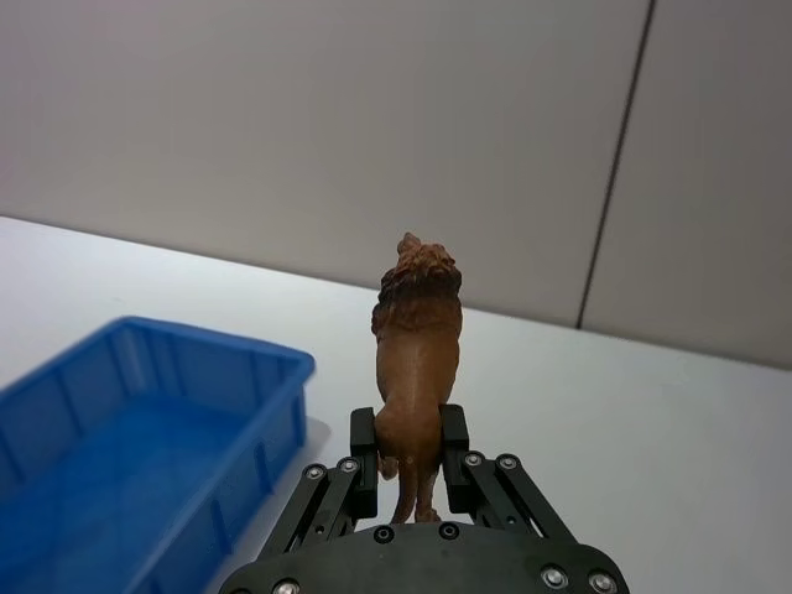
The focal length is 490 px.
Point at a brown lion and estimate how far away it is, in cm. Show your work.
Pixel: (418, 335)
Edges: (376, 378), (454, 378)
Size in the image = 454 − 376 = 78 px
Physical size ≈ 2.6 cm
Depth = focal length × physical size ÷ size in the image = 490 × 2.6 ÷ 78 = 16.3 cm
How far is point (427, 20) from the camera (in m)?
0.445
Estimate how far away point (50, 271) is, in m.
0.613
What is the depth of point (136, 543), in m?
0.298
